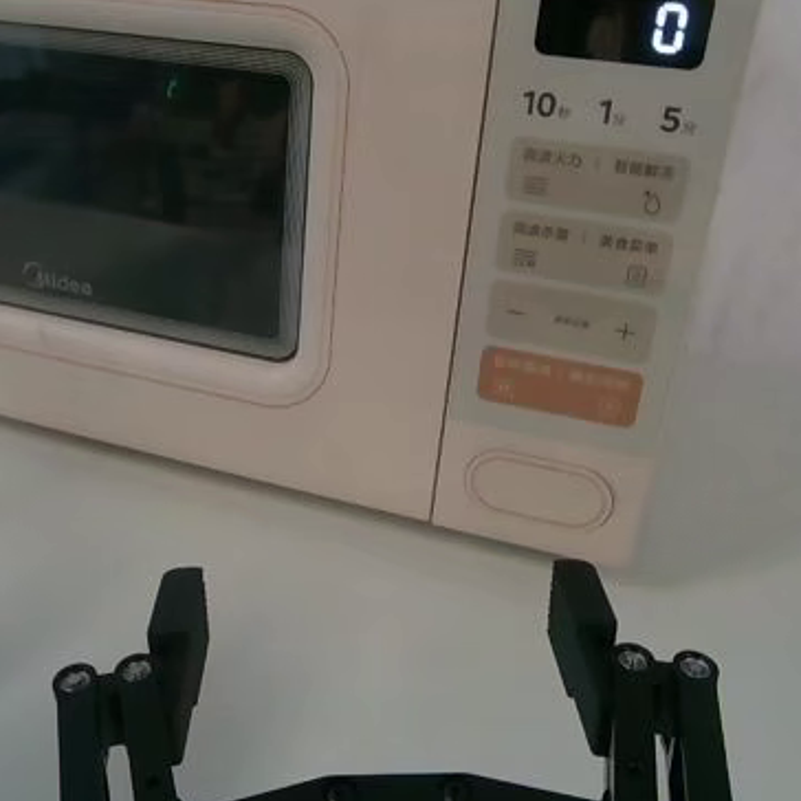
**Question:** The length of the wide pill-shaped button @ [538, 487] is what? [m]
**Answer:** 0.056m

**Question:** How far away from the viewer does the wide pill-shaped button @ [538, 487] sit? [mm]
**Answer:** 340mm

